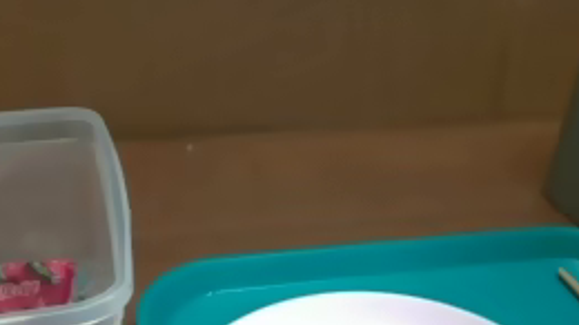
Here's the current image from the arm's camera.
3D distance between pixel 553,174 and pixel 401,185 (cm):
10.9
lens-to-pixel 401,185 distance (cm):
54.6
depth diff pixel 350,41 - pixel 553,174 (cm):
8.1
